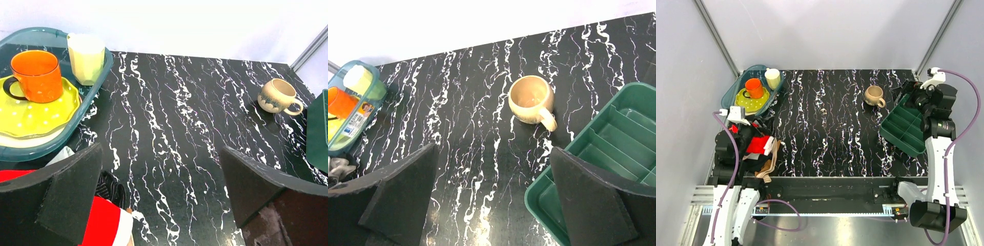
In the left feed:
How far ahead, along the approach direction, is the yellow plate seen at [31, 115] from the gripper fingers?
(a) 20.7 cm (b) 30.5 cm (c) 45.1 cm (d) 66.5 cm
a
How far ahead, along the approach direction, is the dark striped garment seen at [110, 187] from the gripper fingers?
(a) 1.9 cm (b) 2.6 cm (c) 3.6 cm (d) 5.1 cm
d
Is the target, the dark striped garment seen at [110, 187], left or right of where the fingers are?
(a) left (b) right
a
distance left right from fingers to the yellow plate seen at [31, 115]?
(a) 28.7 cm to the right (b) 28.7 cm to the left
b
